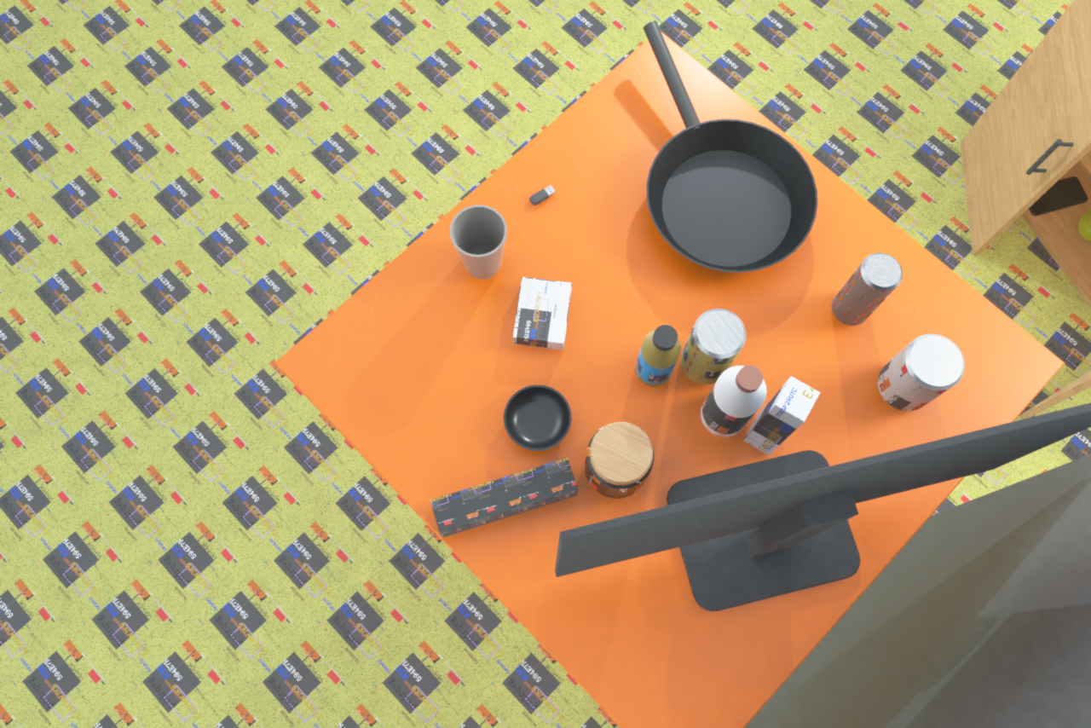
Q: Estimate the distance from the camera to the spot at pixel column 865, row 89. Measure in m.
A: ~2.38 m.
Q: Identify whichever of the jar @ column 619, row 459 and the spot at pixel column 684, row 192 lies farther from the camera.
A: The spot at pixel column 684, row 192.
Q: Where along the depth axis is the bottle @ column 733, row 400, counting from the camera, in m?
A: ~1.13 m.
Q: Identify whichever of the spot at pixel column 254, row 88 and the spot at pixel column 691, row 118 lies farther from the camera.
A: The spot at pixel column 254, row 88.
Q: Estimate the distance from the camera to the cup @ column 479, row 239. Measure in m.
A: ~1.32 m.
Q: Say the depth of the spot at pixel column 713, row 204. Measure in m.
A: ~1.35 m.
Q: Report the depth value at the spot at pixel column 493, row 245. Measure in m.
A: ~1.32 m.
